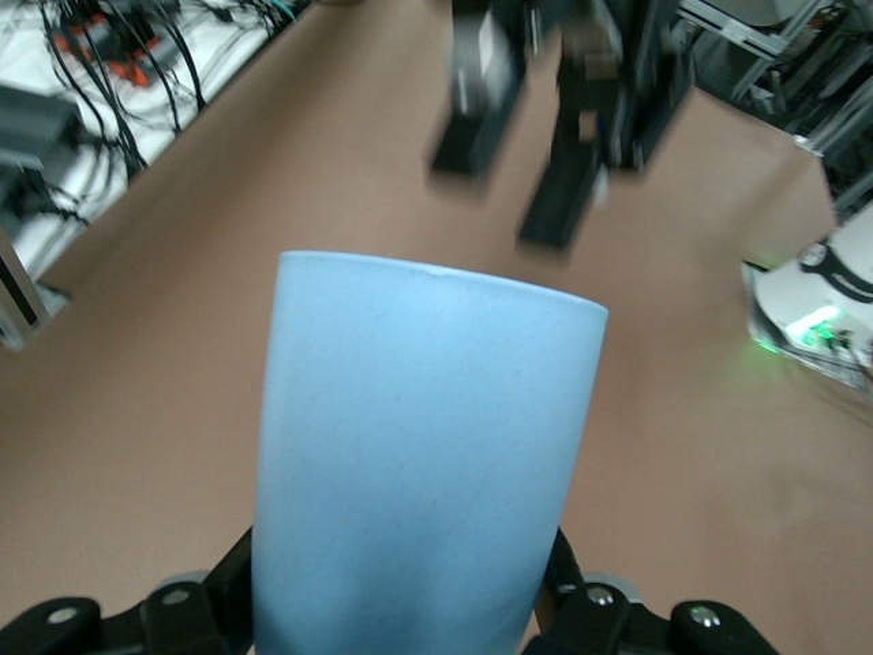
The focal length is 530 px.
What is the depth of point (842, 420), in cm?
83.4
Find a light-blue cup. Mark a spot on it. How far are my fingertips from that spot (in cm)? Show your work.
Where the fingertips would meet: pixel (407, 533), depth ~ 16.4 cm
Light-blue cup: pixel (428, 388), depth ~ 9.0 cm
Ahead = object depth - fingertip depth = 9.0 - 16.4 = -7.4 cm
Right of the fingertips ~ 0.8 cm
Down from the fingertips ~ -5.3 cm
Distance = sqrt(ahead**2 + right**2 + down**2) = sqrt((-7.4)**2 + 0.8**2 + (-5.3)**2) = 9.1 cm
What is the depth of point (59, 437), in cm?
48.3
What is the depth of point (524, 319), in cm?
9.2
